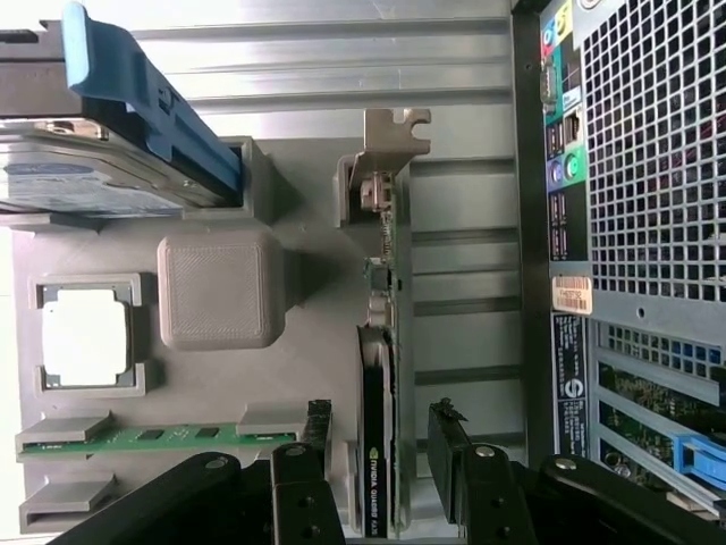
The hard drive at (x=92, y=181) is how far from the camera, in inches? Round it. The hard drive at (x=92, y=181) sits about 6 inches away.
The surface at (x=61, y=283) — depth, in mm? Depth: 232 millimeters.
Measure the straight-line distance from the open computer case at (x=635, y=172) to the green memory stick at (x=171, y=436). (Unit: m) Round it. It comes to 0.25 meters.
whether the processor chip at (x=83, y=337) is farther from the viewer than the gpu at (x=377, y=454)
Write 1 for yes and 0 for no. 1
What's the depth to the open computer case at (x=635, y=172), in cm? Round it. Looks like 17 centimeters.
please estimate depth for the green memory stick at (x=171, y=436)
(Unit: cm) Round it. 23 centimeters or so.
